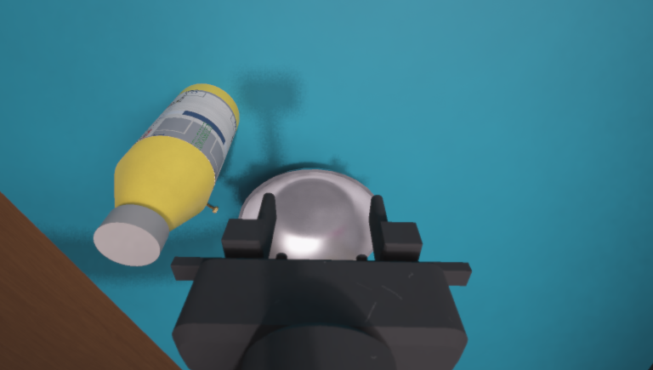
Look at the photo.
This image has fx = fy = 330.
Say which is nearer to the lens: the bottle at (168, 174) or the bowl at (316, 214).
The bottle is closest.
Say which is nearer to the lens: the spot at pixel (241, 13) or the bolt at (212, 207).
The spot at pixel (241, 13) is closest.
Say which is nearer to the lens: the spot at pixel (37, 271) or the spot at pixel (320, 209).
The spot at pixel (320, 209) is closest.
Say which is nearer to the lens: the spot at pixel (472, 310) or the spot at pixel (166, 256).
The spot at pixel (166, 256) is closest.
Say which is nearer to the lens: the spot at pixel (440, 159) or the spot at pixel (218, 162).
The spot at pixel (218, 162) is closest.
